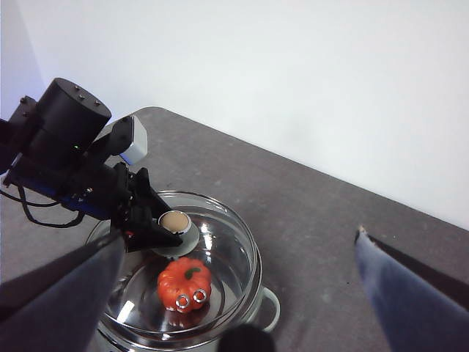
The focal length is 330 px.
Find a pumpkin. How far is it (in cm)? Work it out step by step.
Location: (185, 289)
Edge pixels: (157, 284), (209, 284)
Size in pixels = 209 − 157 = 52 px
Physical size ≈ 7.8 cm
Distance = focal length × physical size ÷ size in pixels = 330 × 7.8 ÷ 52 = 49.5 cm
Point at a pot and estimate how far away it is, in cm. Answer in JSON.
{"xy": [183, 333], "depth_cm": 40.0}
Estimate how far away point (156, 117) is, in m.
1.07
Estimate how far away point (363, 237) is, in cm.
12.5
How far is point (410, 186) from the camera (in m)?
0.77
